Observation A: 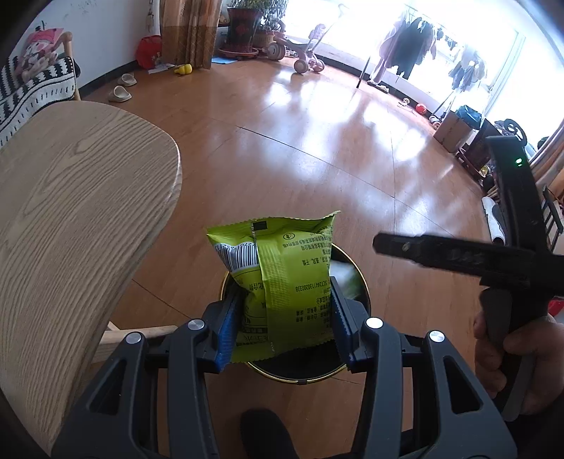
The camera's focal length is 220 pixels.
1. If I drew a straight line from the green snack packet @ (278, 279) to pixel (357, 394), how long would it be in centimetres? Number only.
59.3
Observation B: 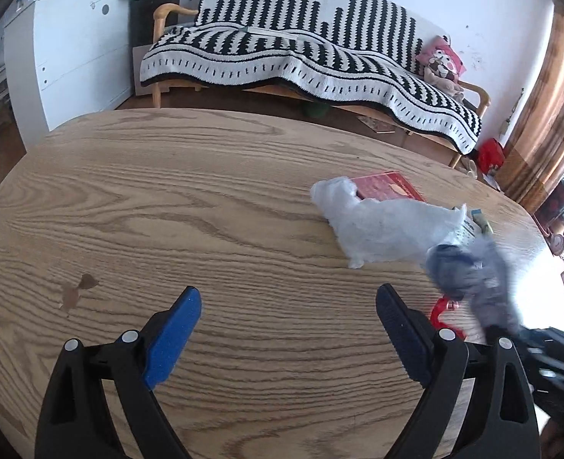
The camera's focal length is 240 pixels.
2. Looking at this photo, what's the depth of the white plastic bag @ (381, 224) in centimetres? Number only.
15.8
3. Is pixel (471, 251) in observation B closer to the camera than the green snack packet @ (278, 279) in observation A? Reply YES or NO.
NO.
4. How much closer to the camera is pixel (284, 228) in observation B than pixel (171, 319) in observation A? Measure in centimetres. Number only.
26.5
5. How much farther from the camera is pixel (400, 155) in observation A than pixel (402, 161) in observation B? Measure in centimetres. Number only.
90.4
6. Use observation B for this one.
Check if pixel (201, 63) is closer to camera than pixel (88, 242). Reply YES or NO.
NO.
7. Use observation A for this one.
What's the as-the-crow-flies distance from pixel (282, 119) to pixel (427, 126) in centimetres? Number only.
207.4
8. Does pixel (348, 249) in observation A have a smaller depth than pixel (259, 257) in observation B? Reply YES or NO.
NO.
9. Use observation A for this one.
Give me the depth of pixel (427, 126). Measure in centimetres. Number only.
196.0
